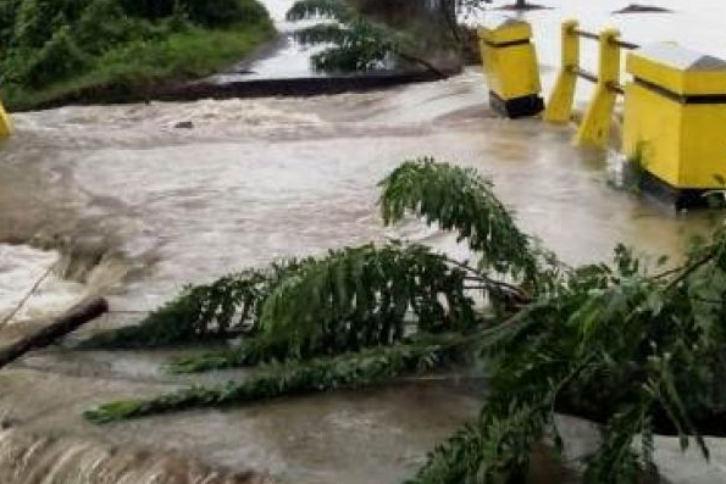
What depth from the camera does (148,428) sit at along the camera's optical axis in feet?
20.0

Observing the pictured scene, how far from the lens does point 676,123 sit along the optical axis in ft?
33.3

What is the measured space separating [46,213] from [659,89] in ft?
14.6

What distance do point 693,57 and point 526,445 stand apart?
6.01 meters

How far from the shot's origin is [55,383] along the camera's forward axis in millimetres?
6856

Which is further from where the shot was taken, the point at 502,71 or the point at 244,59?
the point at 244,59

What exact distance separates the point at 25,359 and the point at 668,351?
3.78 m

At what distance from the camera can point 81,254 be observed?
961 centimetres

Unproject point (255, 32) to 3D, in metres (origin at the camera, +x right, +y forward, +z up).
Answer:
(-2.09, 29.43, 4.07)

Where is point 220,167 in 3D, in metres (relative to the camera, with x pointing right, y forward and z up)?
(-1.22, 12.85, 0.63)

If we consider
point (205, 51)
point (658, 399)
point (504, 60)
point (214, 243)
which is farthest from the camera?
point (205, 51)

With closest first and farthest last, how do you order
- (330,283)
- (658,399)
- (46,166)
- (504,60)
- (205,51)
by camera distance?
1. (658,399)
2. (330,283)
3. (46,166)
4. (504,60)
5. (205,51)

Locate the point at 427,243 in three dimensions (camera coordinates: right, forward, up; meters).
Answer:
(0.39, 9.13, -0.01)

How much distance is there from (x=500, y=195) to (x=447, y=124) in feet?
15.7

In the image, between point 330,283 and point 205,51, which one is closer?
point 330,283

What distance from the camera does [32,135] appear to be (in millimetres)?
15320

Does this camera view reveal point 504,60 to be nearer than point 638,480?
No

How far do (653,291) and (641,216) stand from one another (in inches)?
221

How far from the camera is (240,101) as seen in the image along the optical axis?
66.6 feet

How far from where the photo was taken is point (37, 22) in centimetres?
2620

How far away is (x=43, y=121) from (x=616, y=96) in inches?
284

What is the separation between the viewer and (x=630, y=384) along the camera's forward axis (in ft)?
17.2

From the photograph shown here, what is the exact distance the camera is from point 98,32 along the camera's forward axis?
26.0 m
